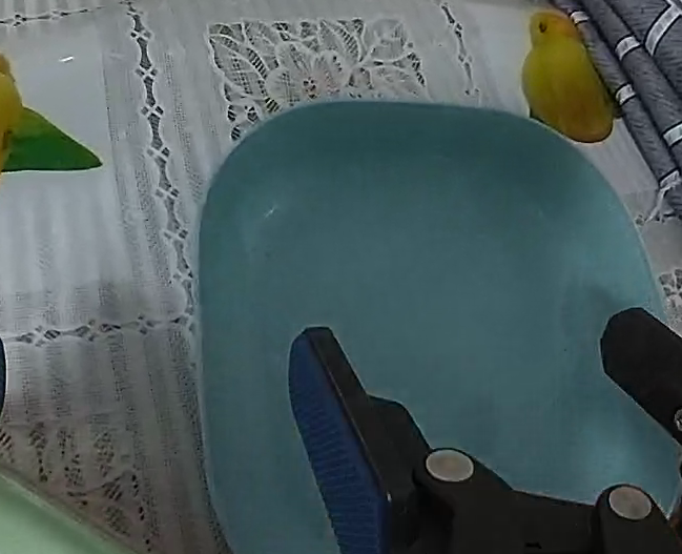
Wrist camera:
Give me the depth of the blue plate at (420, 289). [inches] Round it. Answer missing if you can't see it.

7 in

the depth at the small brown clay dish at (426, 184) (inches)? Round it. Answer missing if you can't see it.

missing

At which pixel can you see the table, and how far away, in inches? Answer missing if you can't see it.

(53, 37), 7 in

In the actual world, pixel (548, 470) is how far from pixel (394, 433) (inches)? Round it.

4 in

